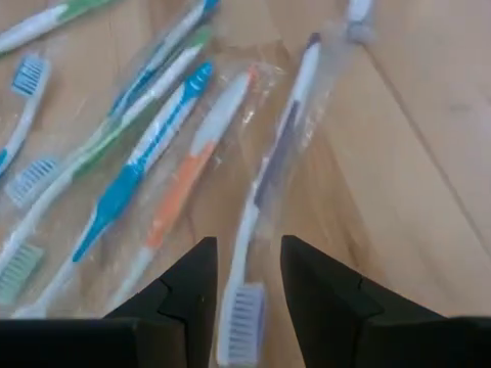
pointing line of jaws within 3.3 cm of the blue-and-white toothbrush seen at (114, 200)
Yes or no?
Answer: No
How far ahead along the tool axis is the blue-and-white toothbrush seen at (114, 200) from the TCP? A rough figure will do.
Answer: 5 cm
